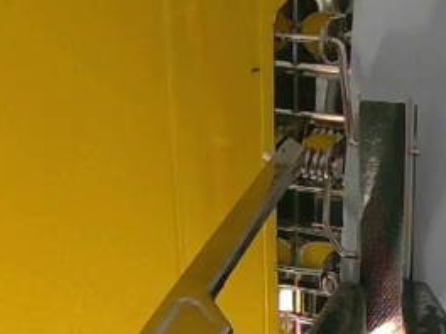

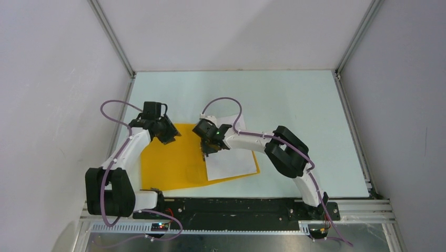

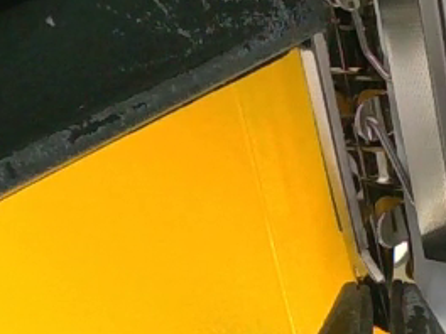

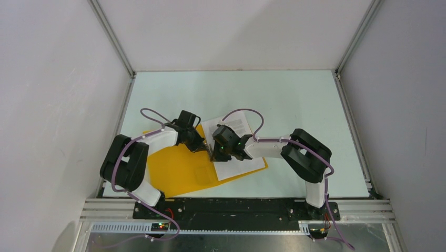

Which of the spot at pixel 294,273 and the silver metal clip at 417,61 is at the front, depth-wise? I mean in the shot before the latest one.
The silver metal clip at 417,61.
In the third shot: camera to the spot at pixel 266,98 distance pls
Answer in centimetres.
16.0 centimetres.
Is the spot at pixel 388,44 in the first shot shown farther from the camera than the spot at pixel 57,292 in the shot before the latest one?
No.
